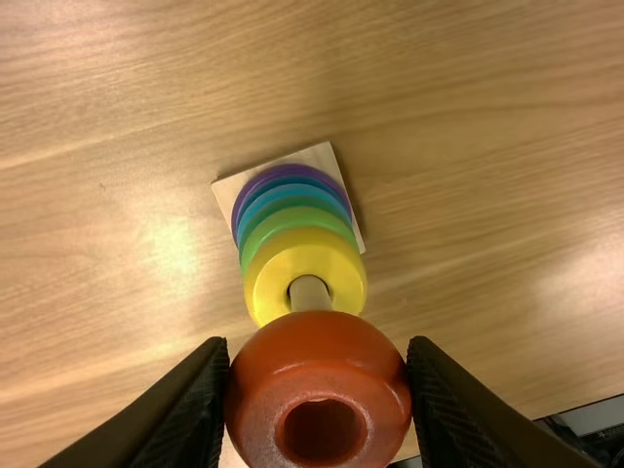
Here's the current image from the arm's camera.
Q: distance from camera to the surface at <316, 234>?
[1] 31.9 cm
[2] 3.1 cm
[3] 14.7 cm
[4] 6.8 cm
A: 3
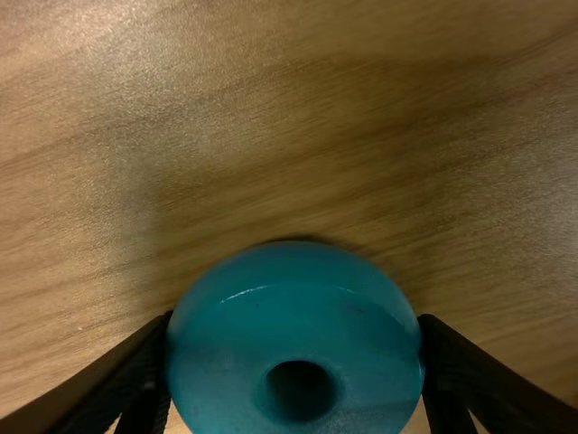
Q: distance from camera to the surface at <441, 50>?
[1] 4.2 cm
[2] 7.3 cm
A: 2
